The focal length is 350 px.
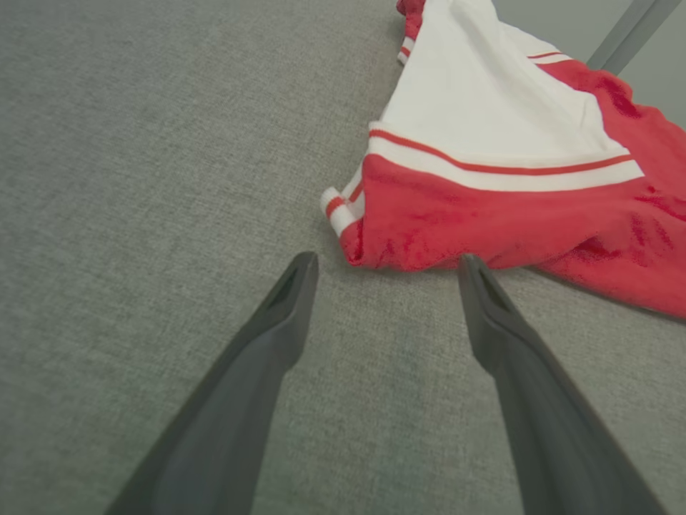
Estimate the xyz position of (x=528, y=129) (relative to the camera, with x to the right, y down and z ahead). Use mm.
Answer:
(95, -66, 168)

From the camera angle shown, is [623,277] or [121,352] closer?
[121,352]

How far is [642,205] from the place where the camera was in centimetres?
15.5

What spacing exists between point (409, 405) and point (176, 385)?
0.070 metres

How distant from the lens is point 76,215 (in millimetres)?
120

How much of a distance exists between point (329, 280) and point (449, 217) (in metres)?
0.052

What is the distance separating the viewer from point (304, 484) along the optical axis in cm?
9.9

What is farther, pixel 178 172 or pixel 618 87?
pixel 618 87

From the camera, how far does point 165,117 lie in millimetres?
147

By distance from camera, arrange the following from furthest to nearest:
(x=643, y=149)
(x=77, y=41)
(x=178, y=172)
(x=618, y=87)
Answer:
(x=618, y=87) > (x=643, y=149) > (x=77, y=41) > (x=178, y=172)

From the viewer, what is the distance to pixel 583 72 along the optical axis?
25.3 centimetres

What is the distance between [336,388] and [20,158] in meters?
0.135

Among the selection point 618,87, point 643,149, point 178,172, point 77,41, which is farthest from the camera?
point 618,87

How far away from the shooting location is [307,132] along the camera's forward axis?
0.521ft

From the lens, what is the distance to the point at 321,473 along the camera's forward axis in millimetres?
101

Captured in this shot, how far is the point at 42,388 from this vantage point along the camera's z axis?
9.8 centimetres

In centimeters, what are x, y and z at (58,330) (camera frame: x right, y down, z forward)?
(-8.1, 2.1, 10.4)

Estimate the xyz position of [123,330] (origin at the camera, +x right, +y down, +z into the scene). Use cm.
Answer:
(-6.4, 2.1, 10.7)

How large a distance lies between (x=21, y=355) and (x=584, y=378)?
0.186 meters

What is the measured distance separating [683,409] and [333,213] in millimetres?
166

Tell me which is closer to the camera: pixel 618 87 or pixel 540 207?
pixel 540 207

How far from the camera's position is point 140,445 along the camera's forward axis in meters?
0.096

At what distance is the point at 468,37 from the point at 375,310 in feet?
0.512
